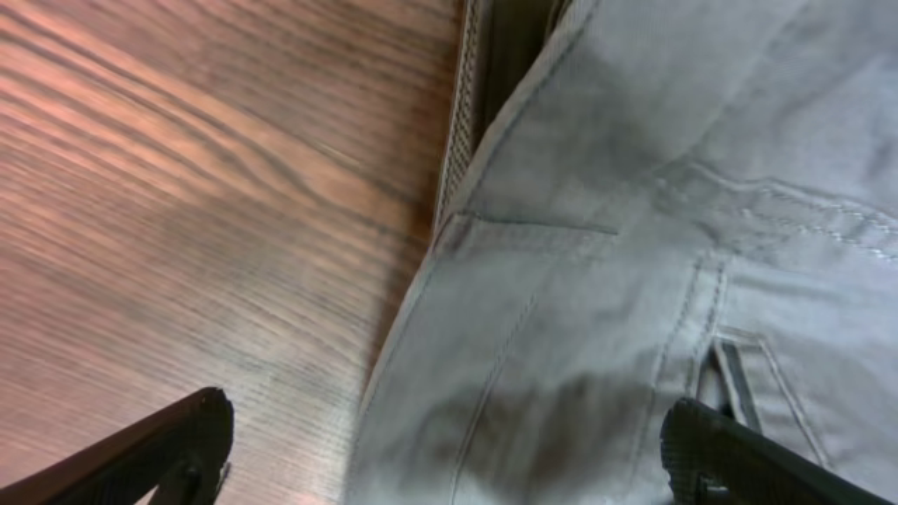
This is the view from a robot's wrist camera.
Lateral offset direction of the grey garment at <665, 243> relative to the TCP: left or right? right
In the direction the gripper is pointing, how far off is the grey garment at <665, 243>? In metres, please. 0.066 metres or so.
